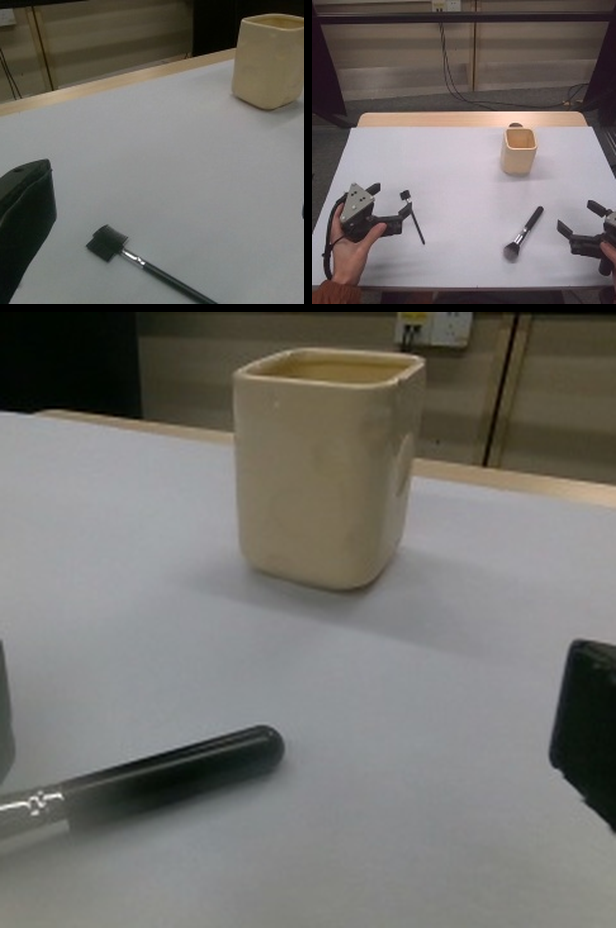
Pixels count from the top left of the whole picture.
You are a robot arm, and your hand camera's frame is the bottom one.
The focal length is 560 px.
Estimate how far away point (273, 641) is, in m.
0.27
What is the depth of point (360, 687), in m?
0.24
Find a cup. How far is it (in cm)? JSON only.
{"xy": [329, 467], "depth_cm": 26.0}
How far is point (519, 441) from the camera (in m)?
1.38
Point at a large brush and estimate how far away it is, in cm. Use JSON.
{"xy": [137, 783], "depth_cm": 18.8}
